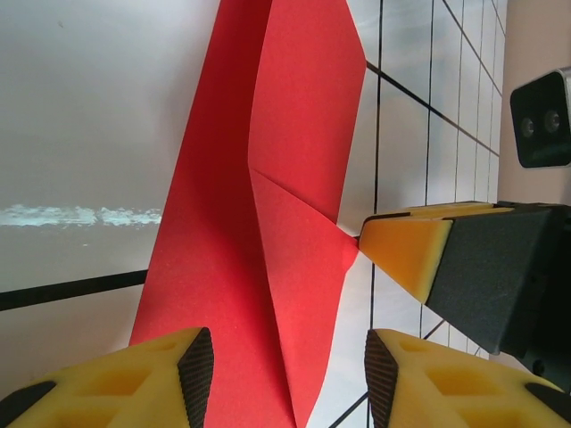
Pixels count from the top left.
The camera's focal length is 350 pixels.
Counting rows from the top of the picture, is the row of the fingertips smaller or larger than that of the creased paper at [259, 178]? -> larger
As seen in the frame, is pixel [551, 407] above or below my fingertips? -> below
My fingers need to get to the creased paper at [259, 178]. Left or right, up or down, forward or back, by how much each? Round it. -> 0 inches to the left, then 1 inch up, then 2 inches forward
